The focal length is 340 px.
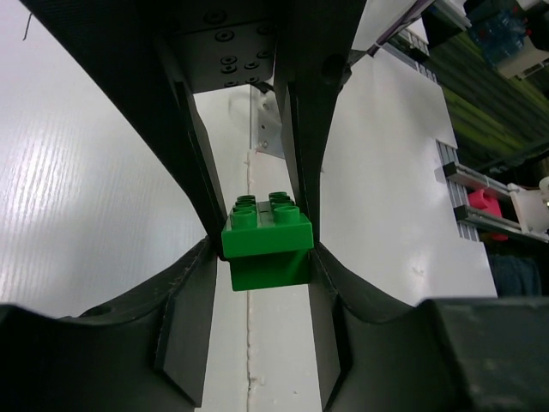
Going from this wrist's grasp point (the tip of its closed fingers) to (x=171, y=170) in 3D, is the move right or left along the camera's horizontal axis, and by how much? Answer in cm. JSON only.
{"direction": "left", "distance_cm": 3.0}

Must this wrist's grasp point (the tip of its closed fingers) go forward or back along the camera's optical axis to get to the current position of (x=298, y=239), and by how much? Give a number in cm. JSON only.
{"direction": "back", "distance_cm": 3.1}

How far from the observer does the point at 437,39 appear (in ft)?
4.874

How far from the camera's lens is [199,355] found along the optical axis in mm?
113

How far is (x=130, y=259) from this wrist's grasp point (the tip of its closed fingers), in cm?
22.7

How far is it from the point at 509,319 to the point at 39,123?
39.6cm

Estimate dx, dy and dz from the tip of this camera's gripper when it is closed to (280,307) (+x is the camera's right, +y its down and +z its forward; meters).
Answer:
(0.010, 0.102, 0.252)

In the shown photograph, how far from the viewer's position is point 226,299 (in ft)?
1.212

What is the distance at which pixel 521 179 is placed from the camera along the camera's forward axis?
212.3 centimetres

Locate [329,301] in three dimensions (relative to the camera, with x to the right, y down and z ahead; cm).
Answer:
(1.4, 2.5, 8.8)

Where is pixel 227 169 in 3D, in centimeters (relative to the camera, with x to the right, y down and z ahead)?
(-6.4, -4.7, 43.0)

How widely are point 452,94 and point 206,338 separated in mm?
3681

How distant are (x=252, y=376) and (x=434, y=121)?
0.741m

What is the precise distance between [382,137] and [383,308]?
0.637 metres

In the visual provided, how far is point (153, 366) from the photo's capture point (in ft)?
0.234

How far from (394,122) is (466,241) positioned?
11.66 inches

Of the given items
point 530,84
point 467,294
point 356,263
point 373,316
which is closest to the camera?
point 373,316

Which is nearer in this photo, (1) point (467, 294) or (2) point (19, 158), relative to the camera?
(2) point (19, 158)

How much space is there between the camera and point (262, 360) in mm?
366

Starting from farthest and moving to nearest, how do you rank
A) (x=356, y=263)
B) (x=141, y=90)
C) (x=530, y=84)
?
1. (x=530, y=84)
2. (x=356, y=263)
3. (x=141, y=90)

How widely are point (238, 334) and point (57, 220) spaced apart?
211mm

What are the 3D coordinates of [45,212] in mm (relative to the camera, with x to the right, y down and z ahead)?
(-209, 5, 300)

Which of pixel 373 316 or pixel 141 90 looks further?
pixel 141 90

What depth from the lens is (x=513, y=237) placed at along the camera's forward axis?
843 millimetres

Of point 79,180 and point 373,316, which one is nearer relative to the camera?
point 373,316

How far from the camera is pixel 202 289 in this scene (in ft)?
0.387

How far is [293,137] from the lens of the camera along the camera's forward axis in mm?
119
